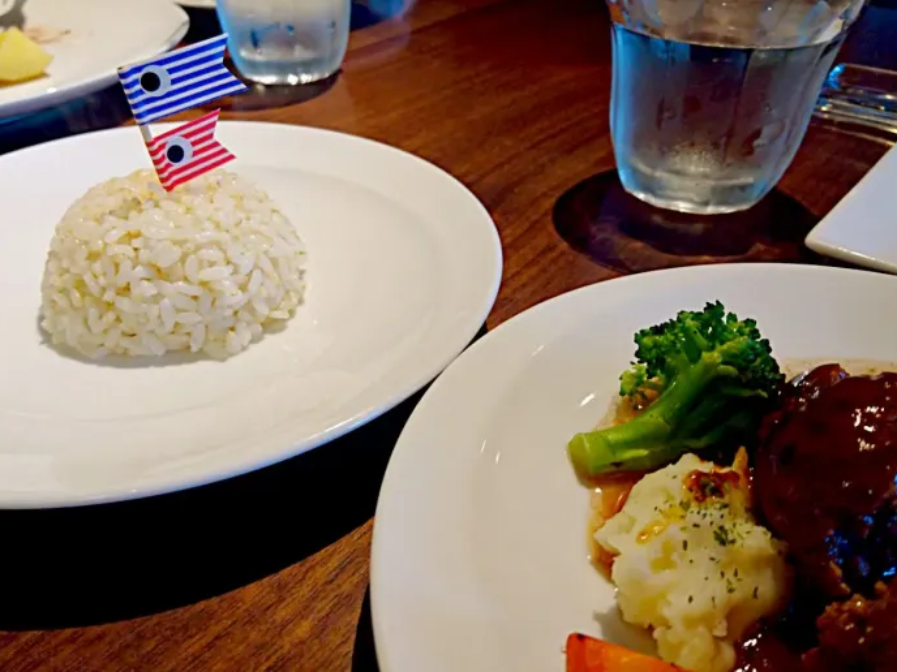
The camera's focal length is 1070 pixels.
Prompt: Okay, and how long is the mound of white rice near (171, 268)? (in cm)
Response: The true length of the mound of white rice near (171, 268), not its pixel size, is 8.7 cm.

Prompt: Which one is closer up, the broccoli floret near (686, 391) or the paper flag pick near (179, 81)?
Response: In the depth comparison of the broccoli floret near (686, 391) and the paper flag pick near (179, 81), the closer one is the broccoli floret.

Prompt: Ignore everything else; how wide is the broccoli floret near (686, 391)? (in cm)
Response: The broccoli floret near (686, 391) measures 3.7 cm across.

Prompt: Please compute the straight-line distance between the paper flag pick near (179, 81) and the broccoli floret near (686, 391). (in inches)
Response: The real-world distance between the paper flag pick near (179, 81) and the broccoli floret near (686, 391) is approximately 7.9 in.

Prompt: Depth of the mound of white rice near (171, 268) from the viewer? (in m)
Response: In camera coordinates, the mound of white rice near (171, 268) has a depth of 0.354 m.

